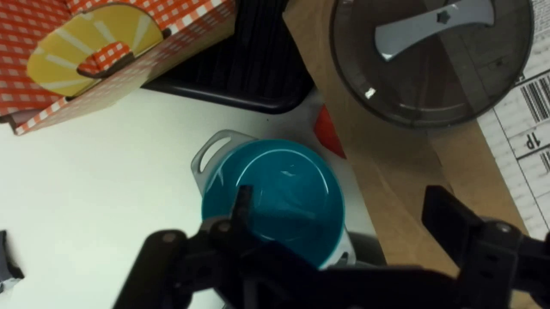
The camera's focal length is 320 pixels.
**Give the pixel coordinates of the desk.**
x=107, y=180

**Give a pixel on any box, and its distance along the optical axis in inches.**
x=386, y=188, 9 inches

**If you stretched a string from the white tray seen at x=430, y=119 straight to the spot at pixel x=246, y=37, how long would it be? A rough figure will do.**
I don't see a white tray.

**Where in the image can you see the light blue pot?**
x=279, y=185

